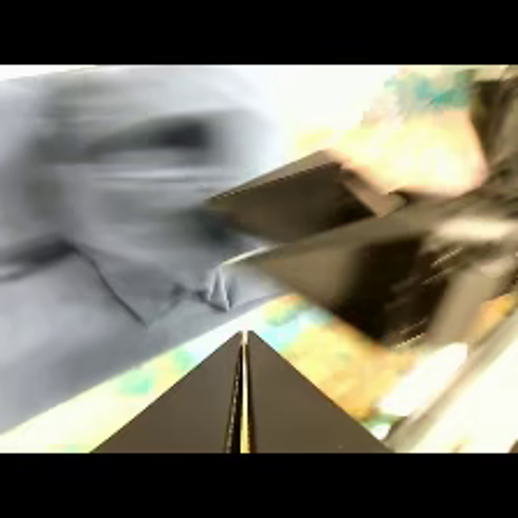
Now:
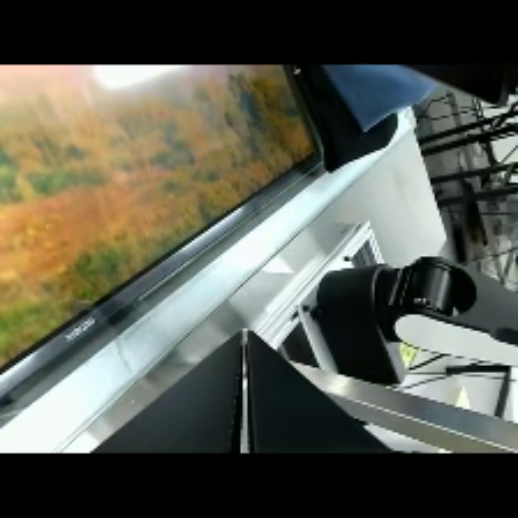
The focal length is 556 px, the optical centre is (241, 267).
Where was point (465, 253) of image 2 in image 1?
out of view
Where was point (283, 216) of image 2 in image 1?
[486, 385]
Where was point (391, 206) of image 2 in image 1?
out of view
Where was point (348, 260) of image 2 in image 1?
out of view
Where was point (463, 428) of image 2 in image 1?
out of view
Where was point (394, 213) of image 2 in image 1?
out of view
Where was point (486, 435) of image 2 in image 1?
out of view
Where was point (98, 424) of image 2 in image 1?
out of view
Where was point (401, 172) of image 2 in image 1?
out of view
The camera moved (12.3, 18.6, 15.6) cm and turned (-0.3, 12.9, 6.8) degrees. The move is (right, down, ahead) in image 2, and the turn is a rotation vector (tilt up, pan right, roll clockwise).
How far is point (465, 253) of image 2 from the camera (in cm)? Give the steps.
In image 1: out of view, so can't triangulate
Depth ≈ 340.8 cm
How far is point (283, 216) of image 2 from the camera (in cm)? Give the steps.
In image 1: (486, 385)
Lens distortion: small
Without the rotation = (486, 385) rotated by (0.3, -12.9, -6.8) degrees = (359, 353)
Shift in y = 353 - 216 = 137 px
Pixels from centre = 353 - 267 = 86 px
Depth = (focal length × move down - pixels from centre × move ahead) / shift = (556 × 18.6 - 86 × 15.6) / 137 = (10341.6 - 1341.6) / 137 = 9000 / 137 = 65.7 cm
